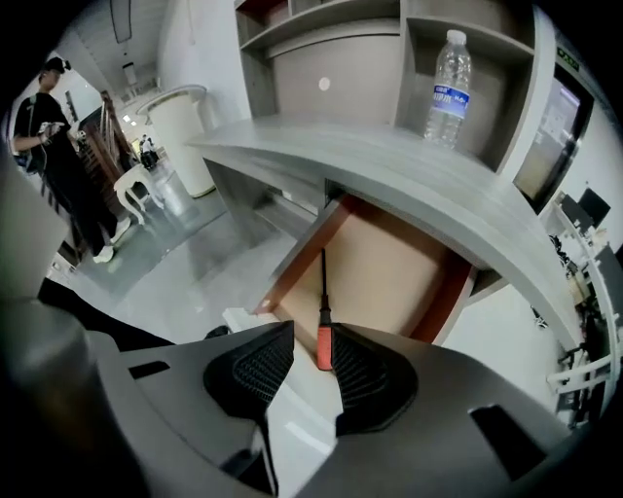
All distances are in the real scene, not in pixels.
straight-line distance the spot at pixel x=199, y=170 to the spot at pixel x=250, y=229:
22.6 in
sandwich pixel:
not visible
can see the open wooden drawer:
yes
